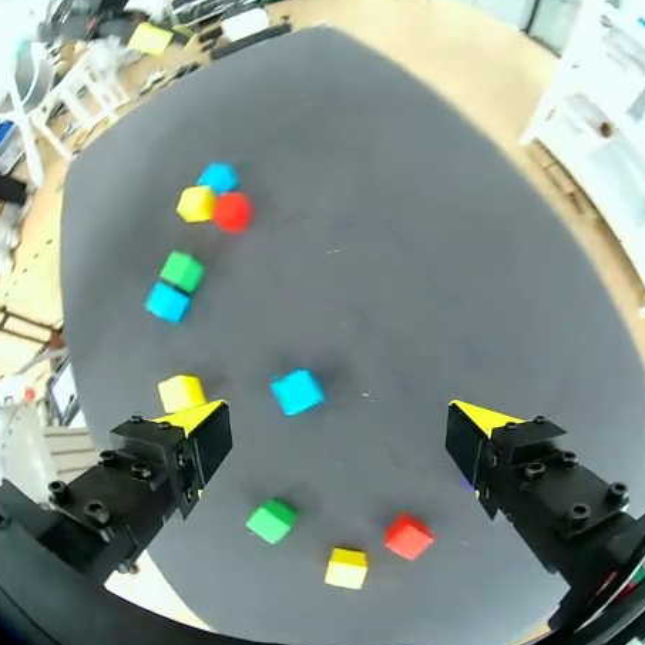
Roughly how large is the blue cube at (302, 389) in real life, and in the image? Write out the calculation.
Actual size ≈ 3.9 cm
Edges: (277, 402), (318, 381)
Size in pixels = sqrt((318 - 277)^2 + (402 - 381)^2) = 46 px
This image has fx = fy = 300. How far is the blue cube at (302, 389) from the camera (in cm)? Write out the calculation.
Depth = focal length * actual size / size in pixels = 300 * 3.9 / 46 = 25.4 cm
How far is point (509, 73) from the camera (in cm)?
145.1
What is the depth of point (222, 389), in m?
0.27
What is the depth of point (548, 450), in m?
0.06
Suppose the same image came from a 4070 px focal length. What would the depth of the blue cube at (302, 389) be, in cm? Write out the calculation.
Depth = focal length * actual size / size in pixels = 4070 * 3.9 / 46 = 345.1 cm
